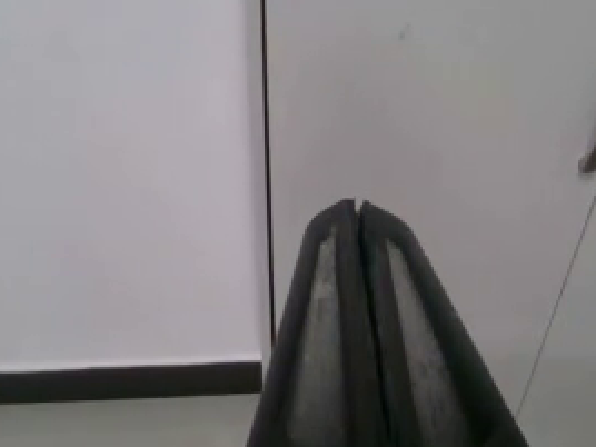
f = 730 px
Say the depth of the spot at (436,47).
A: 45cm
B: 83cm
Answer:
A
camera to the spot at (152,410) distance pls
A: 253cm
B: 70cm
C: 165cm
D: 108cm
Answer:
D
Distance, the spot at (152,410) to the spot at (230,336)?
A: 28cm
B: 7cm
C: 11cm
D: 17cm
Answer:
D
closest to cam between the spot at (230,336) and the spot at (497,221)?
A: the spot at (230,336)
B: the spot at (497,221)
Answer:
B
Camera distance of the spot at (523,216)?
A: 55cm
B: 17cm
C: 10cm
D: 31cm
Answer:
A
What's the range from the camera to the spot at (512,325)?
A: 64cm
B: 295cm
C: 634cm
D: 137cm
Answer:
A
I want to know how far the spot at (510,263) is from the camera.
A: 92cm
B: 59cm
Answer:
B
